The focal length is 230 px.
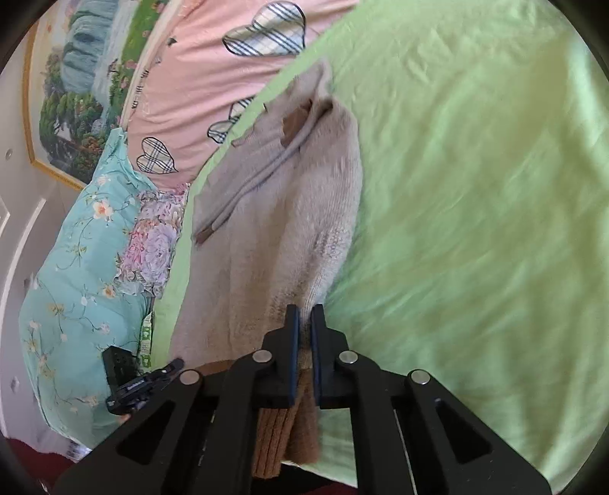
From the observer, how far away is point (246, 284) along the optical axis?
267 millimetres

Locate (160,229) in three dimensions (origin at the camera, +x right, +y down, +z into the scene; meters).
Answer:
(-0.523, -0.078, 0.748)

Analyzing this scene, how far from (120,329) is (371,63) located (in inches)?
35.59

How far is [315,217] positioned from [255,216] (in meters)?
0.191

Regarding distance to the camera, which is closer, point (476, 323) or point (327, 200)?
point (476, 323)

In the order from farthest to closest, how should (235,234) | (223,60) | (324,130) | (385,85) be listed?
1. (223,60)
2. (235,234)
3. (324,130)
4. (385,85)

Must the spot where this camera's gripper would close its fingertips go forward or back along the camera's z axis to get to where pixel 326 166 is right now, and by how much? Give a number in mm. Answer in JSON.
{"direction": "forward", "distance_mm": 60}

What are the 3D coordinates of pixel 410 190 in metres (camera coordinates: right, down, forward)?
(0.065, -0.036, 0.127)

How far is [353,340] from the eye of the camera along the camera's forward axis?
0.117 metres

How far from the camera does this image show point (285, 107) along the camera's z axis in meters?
0.387

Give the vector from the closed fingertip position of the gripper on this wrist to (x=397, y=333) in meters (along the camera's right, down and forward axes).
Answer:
(0.044, 0.003, -0.029)

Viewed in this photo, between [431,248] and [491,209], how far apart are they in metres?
0.037

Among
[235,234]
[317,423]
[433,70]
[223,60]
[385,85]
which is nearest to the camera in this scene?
[317,423]

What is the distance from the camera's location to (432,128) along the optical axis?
125mm

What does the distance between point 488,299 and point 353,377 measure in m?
0.063

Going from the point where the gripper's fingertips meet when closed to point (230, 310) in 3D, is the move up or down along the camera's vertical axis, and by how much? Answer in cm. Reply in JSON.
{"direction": "down", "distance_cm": 3.6}

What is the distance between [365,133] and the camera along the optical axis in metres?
0.187

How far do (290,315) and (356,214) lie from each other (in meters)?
0.079

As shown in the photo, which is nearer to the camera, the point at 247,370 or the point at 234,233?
the point at 247,370

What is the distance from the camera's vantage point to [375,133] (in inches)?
6.95

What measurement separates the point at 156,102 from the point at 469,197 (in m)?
0.796

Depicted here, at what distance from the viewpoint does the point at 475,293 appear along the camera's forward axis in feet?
0.254

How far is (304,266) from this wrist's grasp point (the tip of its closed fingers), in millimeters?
31

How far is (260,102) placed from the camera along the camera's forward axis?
50.0 centimetres

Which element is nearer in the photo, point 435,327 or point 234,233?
point 435,327

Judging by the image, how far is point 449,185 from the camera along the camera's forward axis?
0.341ft

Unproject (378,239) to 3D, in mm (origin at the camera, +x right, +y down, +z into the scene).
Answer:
(46, -7, 135)
